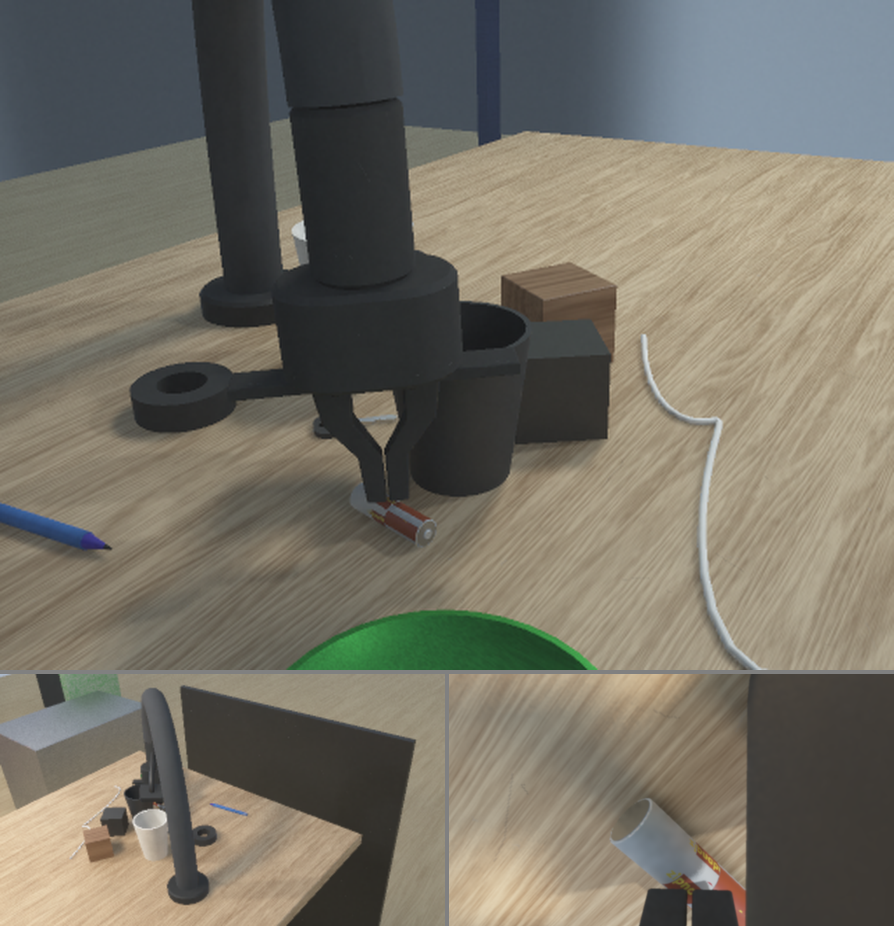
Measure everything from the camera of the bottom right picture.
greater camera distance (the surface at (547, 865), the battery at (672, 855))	surface at (547, 865)
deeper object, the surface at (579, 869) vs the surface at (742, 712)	surface at (579, 869)
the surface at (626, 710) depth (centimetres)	9
